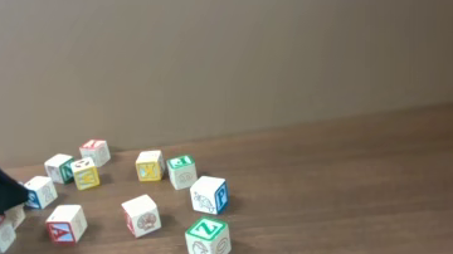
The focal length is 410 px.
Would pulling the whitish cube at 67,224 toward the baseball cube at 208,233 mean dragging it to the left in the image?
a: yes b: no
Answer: b
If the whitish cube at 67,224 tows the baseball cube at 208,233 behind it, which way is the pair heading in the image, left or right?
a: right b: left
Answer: b
